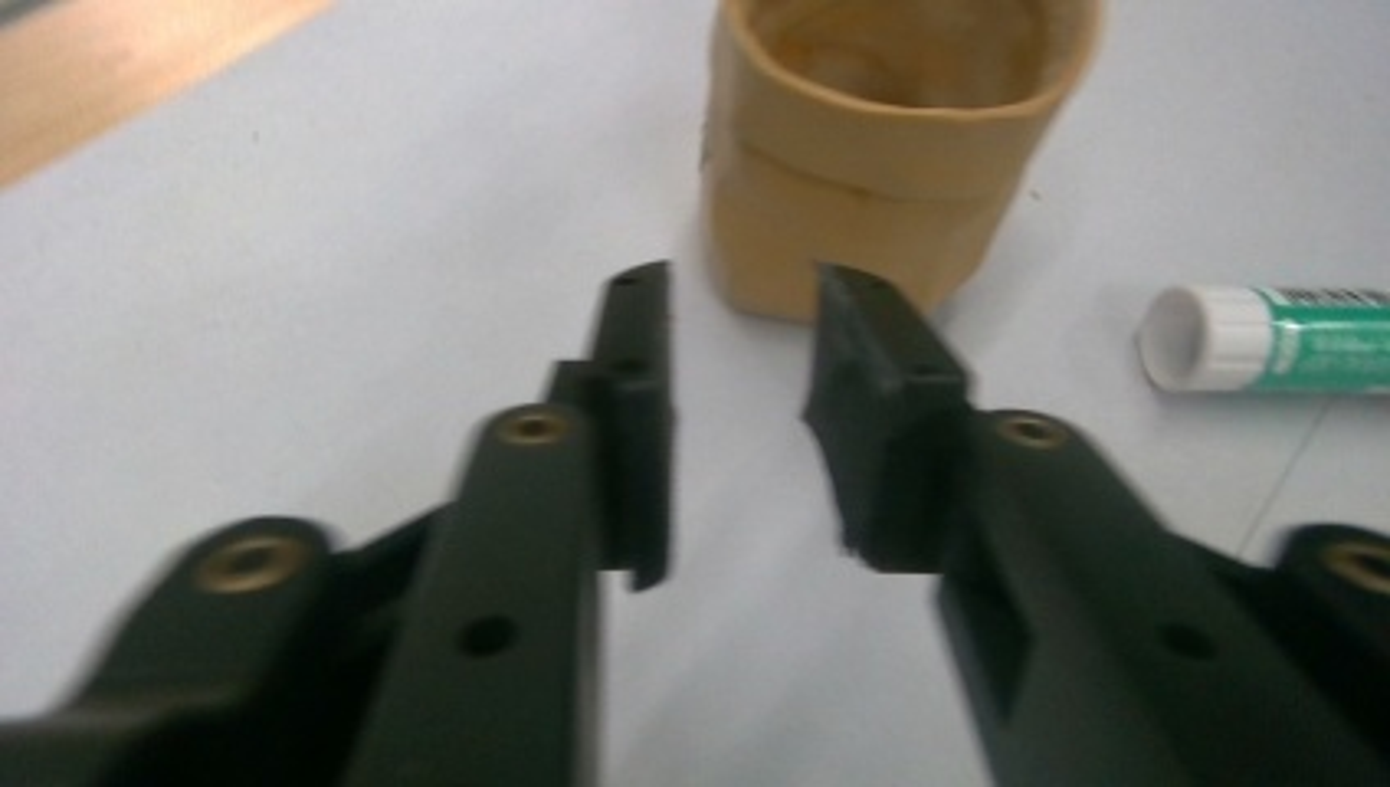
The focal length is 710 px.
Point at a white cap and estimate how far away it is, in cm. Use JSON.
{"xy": [1204, 332], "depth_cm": 16.1}
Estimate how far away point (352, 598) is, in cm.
6.7
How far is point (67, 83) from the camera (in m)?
0.226
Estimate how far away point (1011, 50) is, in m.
0.148
